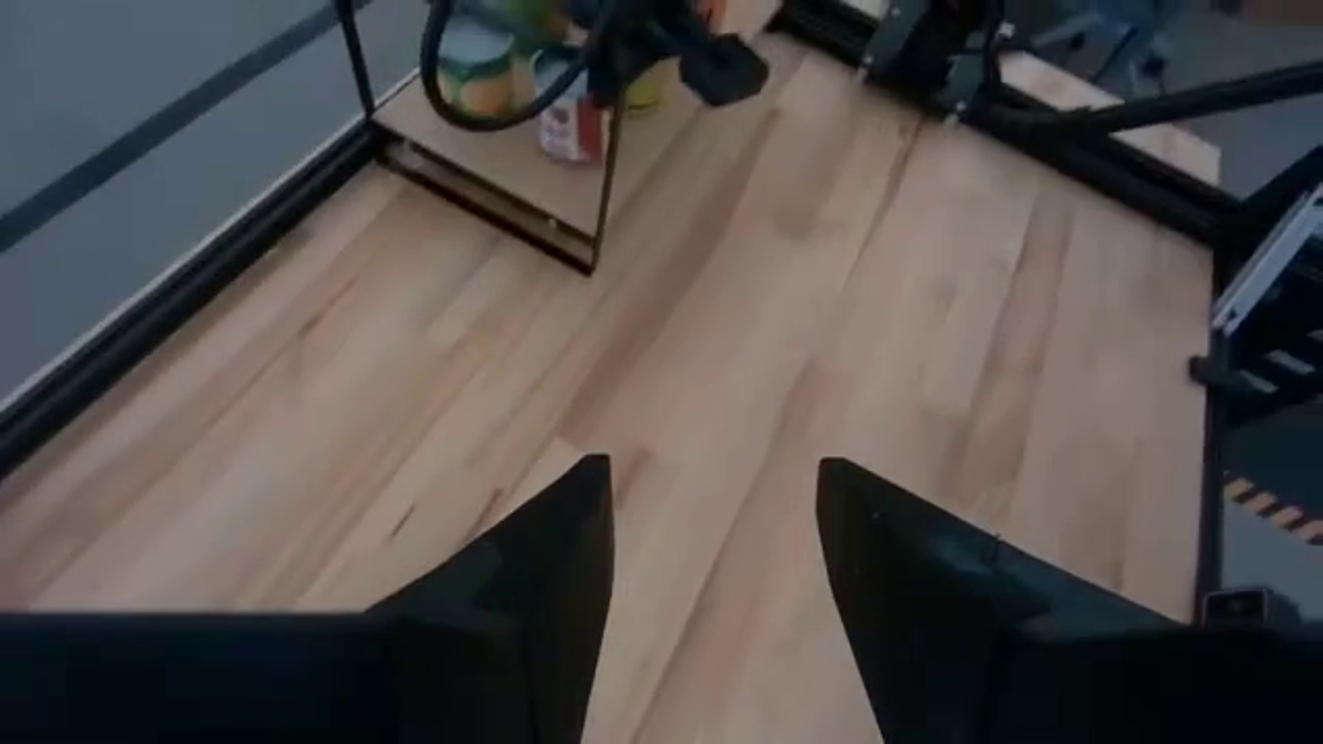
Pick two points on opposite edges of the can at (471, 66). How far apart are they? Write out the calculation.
Real span ≈ 5.1 cm
Edge pixels: (439, 66), (511, 66)
Span in pixels = 511 - 439 = 72 px
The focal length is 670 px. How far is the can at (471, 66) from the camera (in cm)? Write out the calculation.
Depth = focal length × real span / span in pixels = 670 × 5.1 / 72 = 47.5 cm
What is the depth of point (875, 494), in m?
0.090
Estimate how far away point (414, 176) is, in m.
0.536
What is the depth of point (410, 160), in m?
0.525
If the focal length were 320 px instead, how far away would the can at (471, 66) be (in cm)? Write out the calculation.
Depth = focal length × real span / span in pixels = 320 × 5.1 / 72 = 22.7 cm
